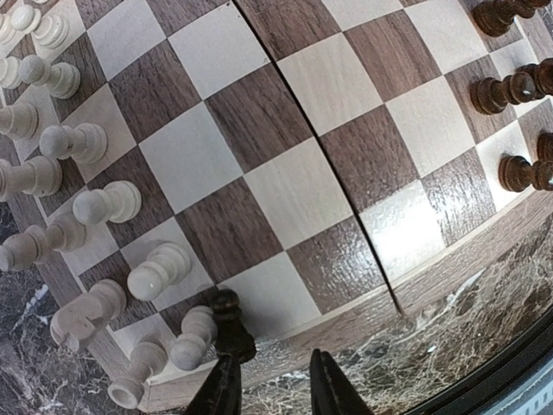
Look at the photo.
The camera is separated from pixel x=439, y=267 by 104 mm.
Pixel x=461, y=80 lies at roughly 93 mm from the camera.
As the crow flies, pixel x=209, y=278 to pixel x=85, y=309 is 50 mm.
